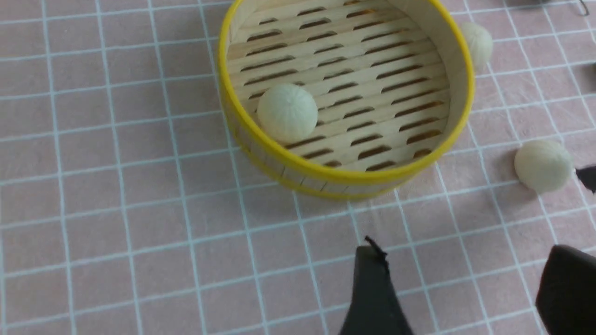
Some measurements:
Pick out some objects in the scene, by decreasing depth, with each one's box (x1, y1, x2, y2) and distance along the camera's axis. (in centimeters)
1. white round ball: [460, 22, 493, 70]; 43.1 cm
2. yellow round basket: [218, 0, 474, 199]; 39.2 cm
3. white round ball: [514, 141, 574, 194]; 39.0 cm
4. white round ball: [257, 84, 318, 143]; 33.5 cm

